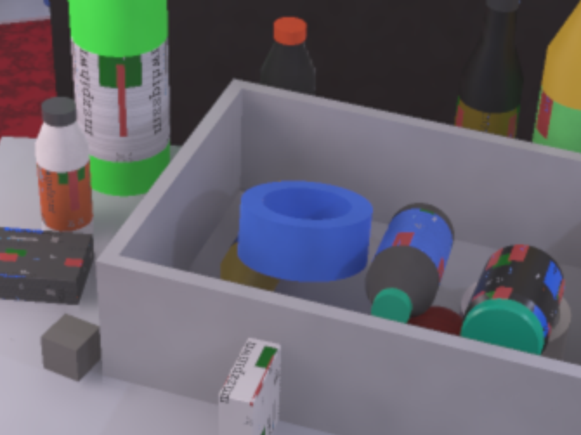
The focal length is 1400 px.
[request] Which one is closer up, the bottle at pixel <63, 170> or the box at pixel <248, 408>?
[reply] the box
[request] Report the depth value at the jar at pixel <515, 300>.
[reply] 41.6 inches
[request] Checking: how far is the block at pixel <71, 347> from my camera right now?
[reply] 45.1 inches
